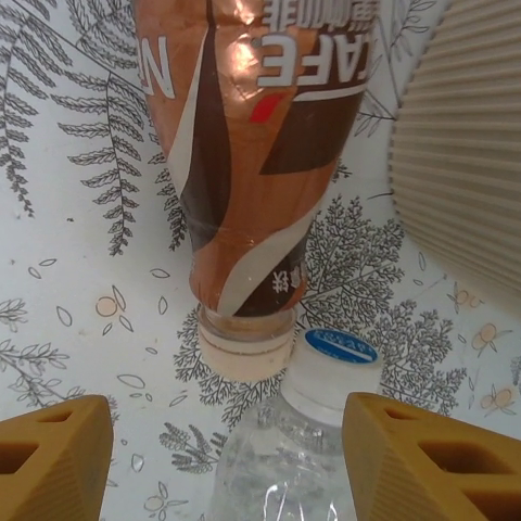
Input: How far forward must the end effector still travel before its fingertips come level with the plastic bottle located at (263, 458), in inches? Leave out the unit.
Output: 2.3
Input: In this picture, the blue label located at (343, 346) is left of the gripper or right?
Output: right
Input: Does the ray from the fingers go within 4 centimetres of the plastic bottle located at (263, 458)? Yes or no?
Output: no
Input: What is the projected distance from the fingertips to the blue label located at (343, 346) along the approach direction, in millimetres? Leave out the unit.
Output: 45
